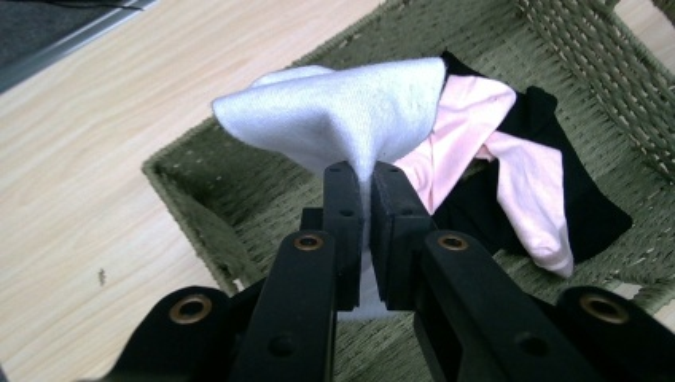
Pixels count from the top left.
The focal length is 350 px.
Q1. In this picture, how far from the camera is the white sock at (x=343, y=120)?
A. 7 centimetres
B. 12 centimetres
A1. B.

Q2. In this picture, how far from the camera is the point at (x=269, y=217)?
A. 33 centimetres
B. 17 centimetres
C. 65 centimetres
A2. A.

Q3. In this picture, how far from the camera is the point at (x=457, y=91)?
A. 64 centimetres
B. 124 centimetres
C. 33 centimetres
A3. C.

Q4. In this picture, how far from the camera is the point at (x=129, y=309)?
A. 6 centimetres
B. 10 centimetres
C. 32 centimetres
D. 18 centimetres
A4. C.

